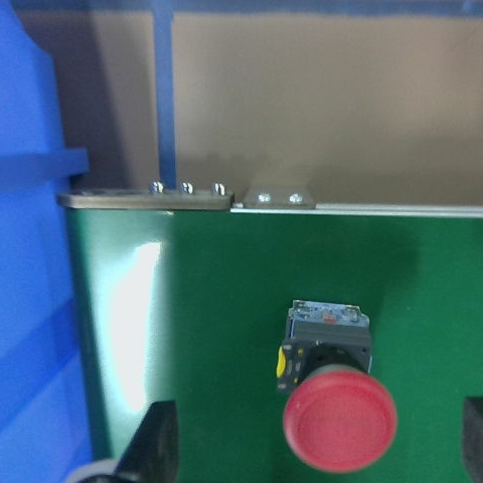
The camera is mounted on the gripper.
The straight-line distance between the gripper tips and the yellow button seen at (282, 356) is 48 mm.
